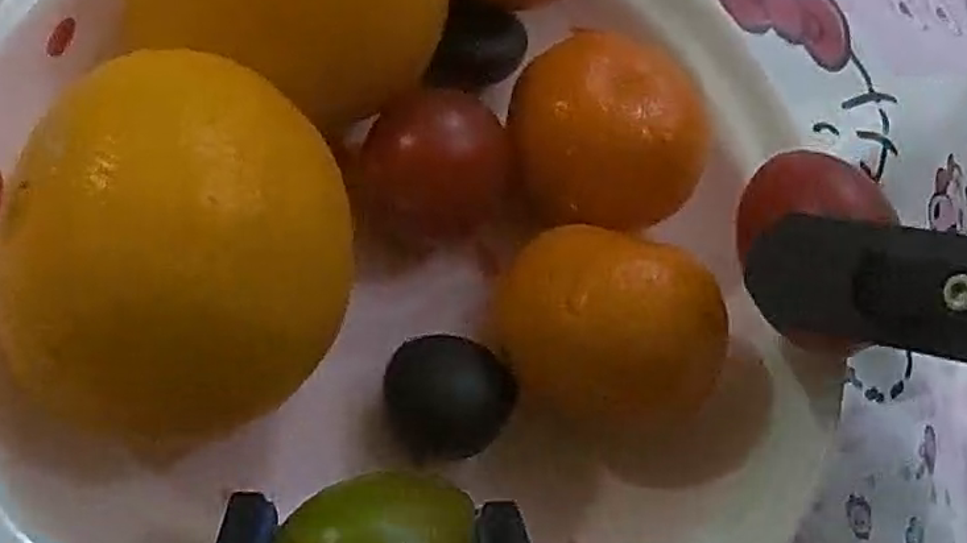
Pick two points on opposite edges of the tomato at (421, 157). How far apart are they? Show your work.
True span ≈ 2.9 cm
Edges: (380, 115), (486, 222)
Span in pixels = √((486 − 380)² + (222 − 115)²) = 151 px
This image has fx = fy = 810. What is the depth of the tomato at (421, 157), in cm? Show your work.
Distance from the camera = focal length × true span ÷ span in pixels = 810 × 2.9 ÷ 151 = 15.6 cm
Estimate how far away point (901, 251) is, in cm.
10.2
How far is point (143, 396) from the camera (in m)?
0.114
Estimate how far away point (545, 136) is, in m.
0.152
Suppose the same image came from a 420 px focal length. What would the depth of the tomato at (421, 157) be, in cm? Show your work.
Distance from the camera = focal length × true span ÷ span in pixels = 420 × 2.9 ÷ 151 = 8.1 cm
